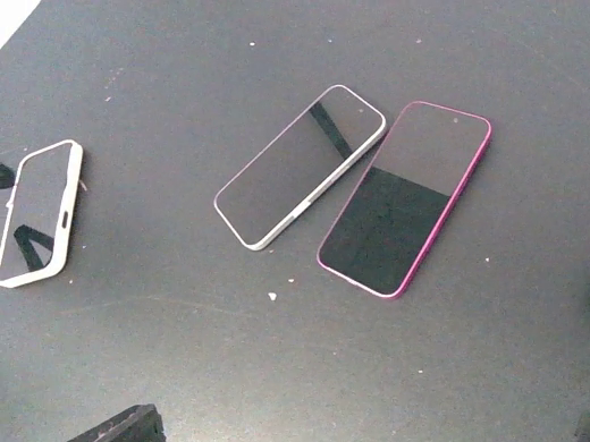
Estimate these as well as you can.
What distance is the white-rimmed phone at <338, 127> from the camera at? Give it in mm. Roughly is fine.
352 mm.
Tell me how long the white-rimmed phone at <338, 127> is, end to end. Give it in mm. Roughly is fine.
147 mm.
